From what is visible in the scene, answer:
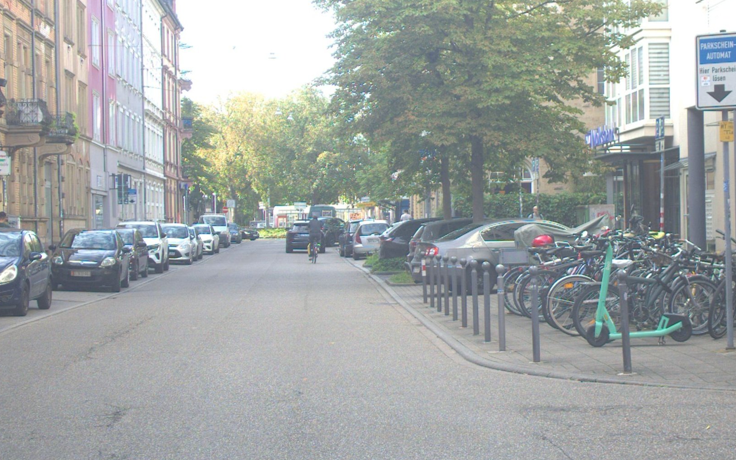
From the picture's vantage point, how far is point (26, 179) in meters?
50.0

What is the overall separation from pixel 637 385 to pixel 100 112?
182 ft

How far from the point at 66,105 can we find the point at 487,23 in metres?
25.4

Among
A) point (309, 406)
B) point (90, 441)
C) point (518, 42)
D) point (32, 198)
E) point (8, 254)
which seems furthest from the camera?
point (32, 198)

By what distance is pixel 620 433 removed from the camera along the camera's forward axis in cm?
1060

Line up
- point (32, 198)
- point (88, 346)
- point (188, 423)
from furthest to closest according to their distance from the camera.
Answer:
point (32, 198) > point (88, 346) > point (188, 423)

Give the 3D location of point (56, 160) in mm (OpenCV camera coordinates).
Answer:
(-11094, -2471, 55502)

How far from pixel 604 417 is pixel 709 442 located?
157 cm

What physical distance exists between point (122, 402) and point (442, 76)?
23.5 meters

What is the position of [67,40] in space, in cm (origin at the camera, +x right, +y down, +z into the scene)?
(-1114, -697, 5766)

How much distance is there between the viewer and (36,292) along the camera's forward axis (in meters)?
25.8

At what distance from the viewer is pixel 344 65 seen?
35.3m

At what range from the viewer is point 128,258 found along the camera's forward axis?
36564mm

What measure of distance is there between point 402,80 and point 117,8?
40979 mm

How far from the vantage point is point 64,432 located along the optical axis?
37.0 ft

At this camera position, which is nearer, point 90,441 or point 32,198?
point 90,441

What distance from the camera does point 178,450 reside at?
33.4 ft

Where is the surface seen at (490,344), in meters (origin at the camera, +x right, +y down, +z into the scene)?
(1.44, 1.34, 18.35)

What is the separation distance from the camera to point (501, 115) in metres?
34.6

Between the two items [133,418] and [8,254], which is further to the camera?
[8,254]

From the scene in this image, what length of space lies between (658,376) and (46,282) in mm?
14759

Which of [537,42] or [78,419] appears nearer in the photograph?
[78,419]

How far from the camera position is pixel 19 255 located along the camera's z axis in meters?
26.0
